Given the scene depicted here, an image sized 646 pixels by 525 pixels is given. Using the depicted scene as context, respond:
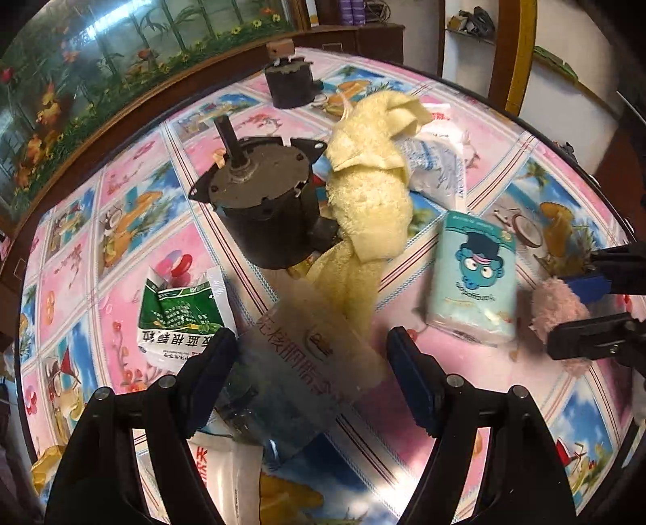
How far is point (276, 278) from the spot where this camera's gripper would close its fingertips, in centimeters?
4.1

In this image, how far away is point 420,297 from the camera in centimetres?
13.4

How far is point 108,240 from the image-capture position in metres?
0.210

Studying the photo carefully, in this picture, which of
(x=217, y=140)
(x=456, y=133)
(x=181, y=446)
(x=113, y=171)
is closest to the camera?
(x=181, y=446)

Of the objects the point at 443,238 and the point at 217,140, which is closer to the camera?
the point at 443,238

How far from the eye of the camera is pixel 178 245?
18.3 cm

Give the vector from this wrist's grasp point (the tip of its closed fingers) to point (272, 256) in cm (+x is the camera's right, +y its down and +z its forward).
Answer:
(-2.1, -3.9, 0.9)

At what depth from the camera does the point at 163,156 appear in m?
0.273

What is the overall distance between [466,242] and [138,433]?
9.69 inches

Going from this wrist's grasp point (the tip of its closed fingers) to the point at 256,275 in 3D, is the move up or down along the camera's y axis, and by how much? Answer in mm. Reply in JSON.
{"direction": "up", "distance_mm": 28}

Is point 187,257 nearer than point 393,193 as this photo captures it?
No

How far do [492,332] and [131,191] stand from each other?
1.234ft

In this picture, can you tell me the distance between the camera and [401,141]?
0.148m

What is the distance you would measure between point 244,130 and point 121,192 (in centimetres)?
18.7

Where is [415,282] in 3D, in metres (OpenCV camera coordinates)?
(0.062, 0.010, 0.139)

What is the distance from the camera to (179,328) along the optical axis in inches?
5.03

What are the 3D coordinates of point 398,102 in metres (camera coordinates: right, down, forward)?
(0.054, -0.101, 0.124)

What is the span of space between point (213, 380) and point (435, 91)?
0.355 meters

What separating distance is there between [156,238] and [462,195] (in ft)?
0.843

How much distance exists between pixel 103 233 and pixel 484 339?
366 mm

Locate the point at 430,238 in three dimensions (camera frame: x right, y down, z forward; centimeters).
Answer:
(7.9, -1.7, 15.1)

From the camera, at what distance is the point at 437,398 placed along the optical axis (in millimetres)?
64

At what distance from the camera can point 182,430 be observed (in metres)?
0.055

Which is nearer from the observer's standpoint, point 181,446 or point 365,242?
point 181,446

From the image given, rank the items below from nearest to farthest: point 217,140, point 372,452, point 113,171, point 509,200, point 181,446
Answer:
point 181,446
point 372,452
point 509,200
point 217,140
point 113,171

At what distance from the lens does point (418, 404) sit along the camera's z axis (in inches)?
2.79

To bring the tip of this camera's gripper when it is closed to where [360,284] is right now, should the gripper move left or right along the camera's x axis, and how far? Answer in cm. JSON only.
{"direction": "right", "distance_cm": 2.5}
